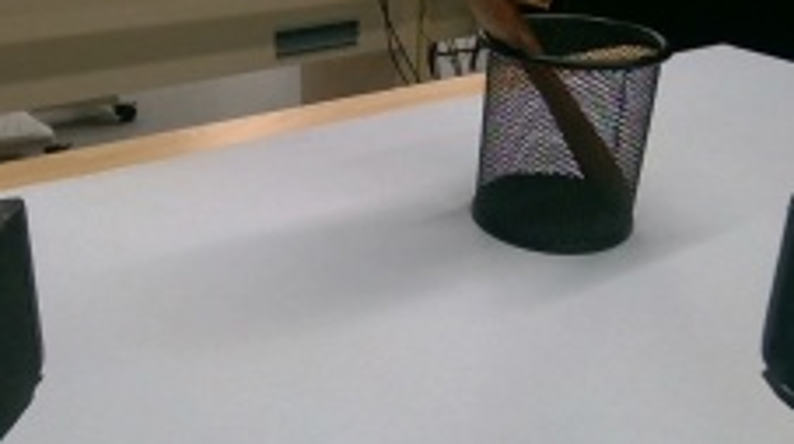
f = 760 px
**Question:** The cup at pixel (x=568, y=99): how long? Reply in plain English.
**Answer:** Measured end to end, the cup at pixel (x=568, y=99) is approximately 5.0 inches.

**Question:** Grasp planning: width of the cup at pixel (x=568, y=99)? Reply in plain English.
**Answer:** Side to side, the width of the cup at pixel (x=568, y=99) is about 3.0 inches.

